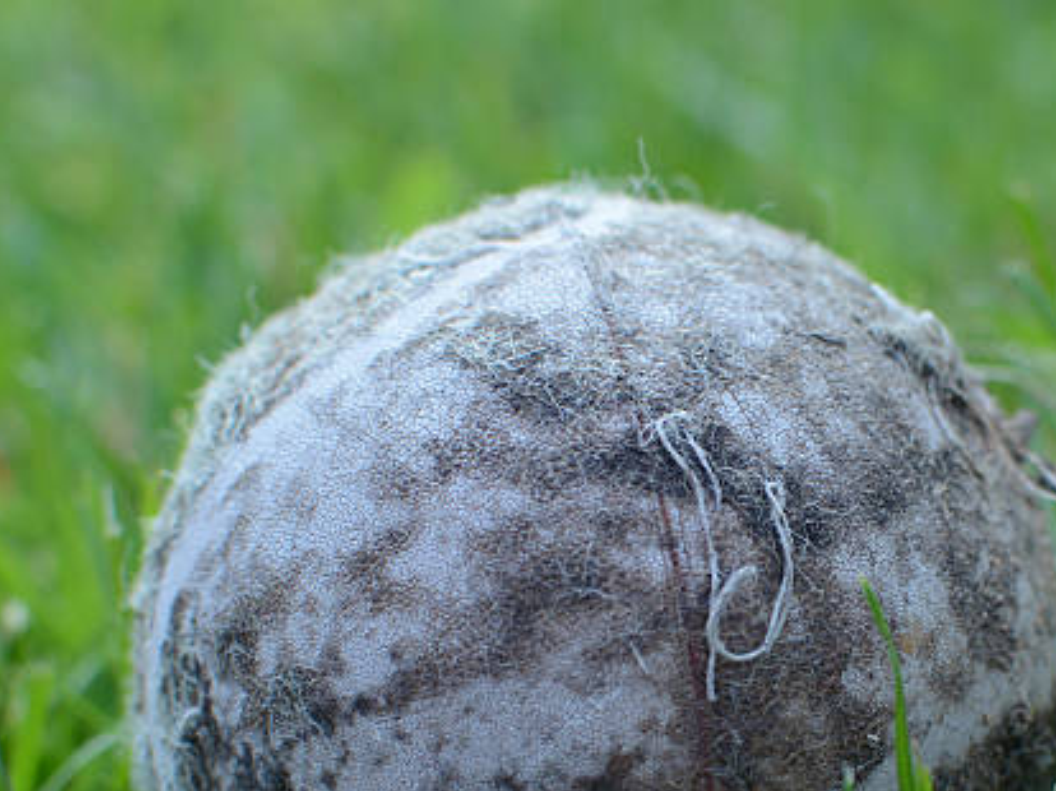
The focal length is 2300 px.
| estimated depth of the dirty tennis ball at x=585, y=608 | 15.5 cm |
